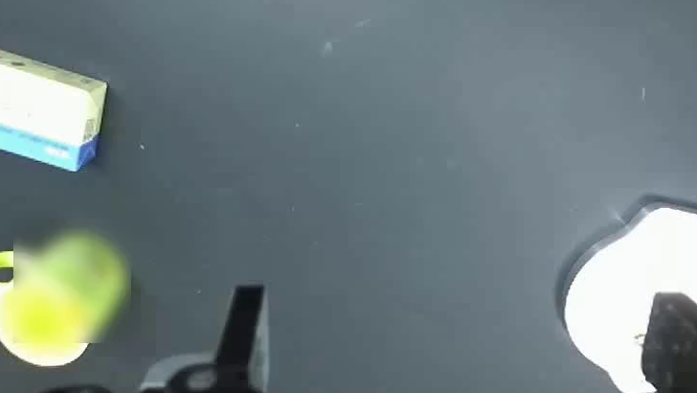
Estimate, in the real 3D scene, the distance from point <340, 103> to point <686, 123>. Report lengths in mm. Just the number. 296
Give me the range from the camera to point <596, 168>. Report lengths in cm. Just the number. 62.7
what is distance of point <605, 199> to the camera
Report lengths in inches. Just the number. 25.1
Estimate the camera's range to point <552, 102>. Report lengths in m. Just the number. 0.609
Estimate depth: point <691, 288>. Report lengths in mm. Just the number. 638
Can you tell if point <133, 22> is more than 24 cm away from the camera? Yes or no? yes
